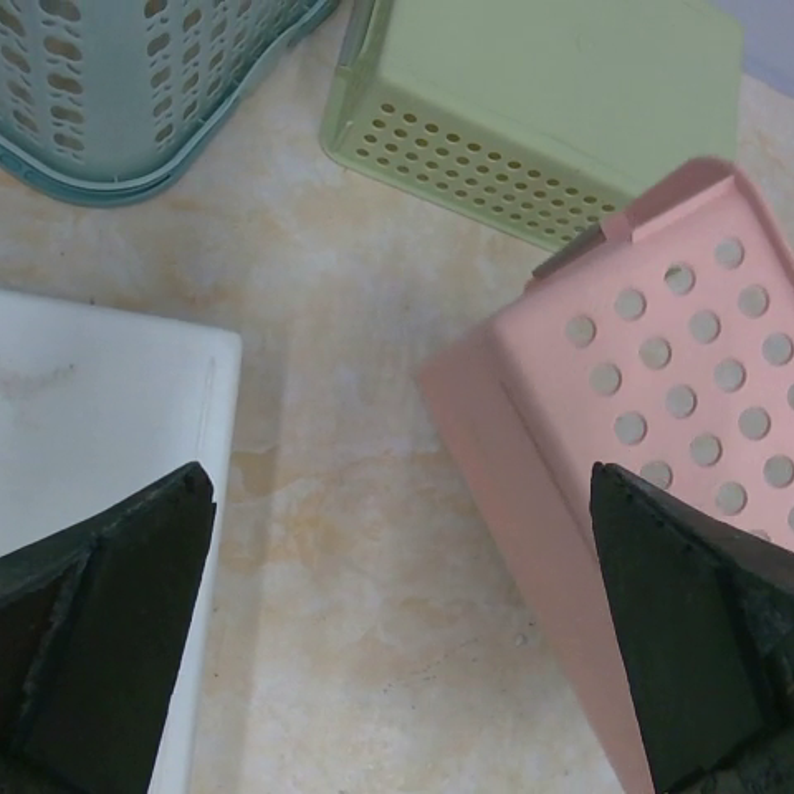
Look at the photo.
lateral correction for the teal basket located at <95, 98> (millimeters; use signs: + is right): -149
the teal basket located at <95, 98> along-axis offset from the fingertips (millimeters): 226
